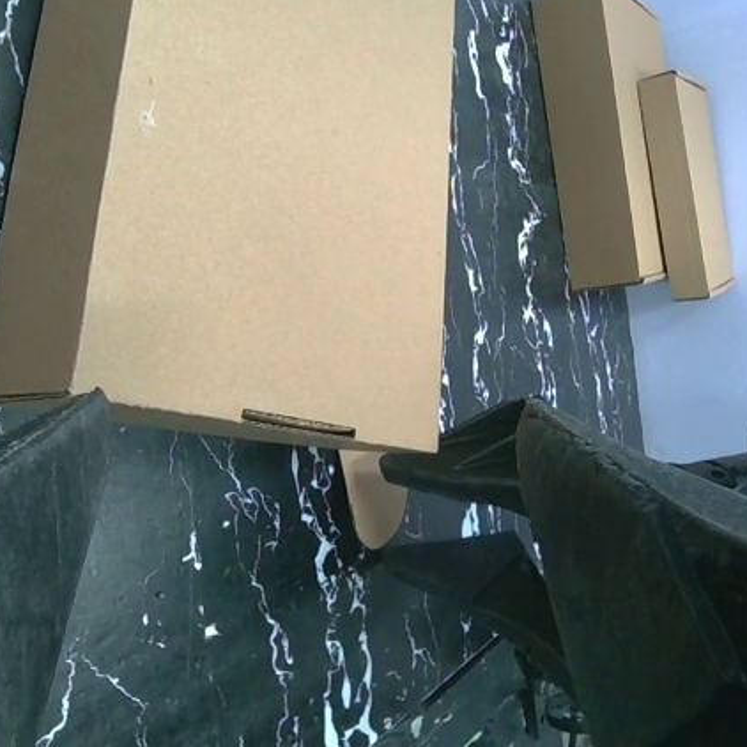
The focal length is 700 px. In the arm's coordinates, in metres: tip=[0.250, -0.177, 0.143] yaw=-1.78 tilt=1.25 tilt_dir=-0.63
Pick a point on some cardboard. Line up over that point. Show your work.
Cardboard: at (222, 259)
Going straight down, the gripper lands at: (15, 425)
Gap right in the image ≈ 0.034 m
Gap up in the image ≈ 0.053 m
Image right, in the arm's axes = (cos(yaw), sin(yaw)) = (cos(-1.78), sin(-1.78)) = (-0.208, -0.978)
Image up, in the arm's axes = (-sin(yaw), cos(yaw)) = (0.978, -0.208)
Move = gap right * image right + gap up * image up = 0.034 * (-0.208, -0.978) + 0.053 * (0.978, -0.208) = (0.045, -0.044) m
Goal = tip + move = (0.250, -0.177) + (0.045, -0.044) = (0.295, -0.221) m
Length of the move = sqrt(0.045^2 + (-0.044)^2) = 0.063 m
Lined up before moving (within 0.02 m)? 0.063 >= 0.02, so no
